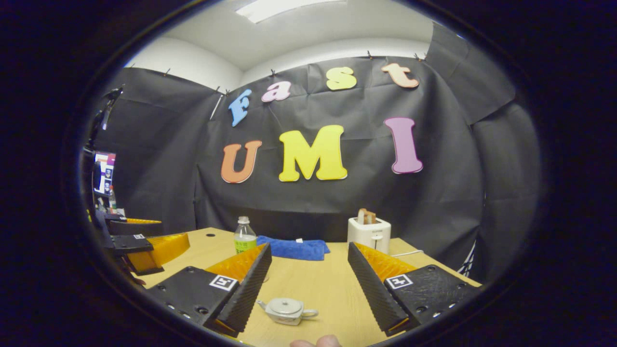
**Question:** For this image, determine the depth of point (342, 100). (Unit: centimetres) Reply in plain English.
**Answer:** The distance from the camera to point (342, 100) comes out to 78.6 cm.

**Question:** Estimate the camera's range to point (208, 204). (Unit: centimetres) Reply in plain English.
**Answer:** Point (208, 204) sits 105.0 cm from the camera.

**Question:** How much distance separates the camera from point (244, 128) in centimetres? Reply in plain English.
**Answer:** Measured from the camera, point (244, 128) is 104.3 cm away.

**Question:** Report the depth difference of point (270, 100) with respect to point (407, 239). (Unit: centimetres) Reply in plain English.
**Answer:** Taking point (407, 239) as the reference, point (270, 100) is farther away by 36.2 cm.

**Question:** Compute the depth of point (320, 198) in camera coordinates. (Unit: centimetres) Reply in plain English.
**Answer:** From the viewpoint of this photo, point (320, 198) is 76.6 cm away.

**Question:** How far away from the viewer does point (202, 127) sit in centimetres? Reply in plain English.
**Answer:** The range from the camera to point (202, 127) is 117.1 cm.

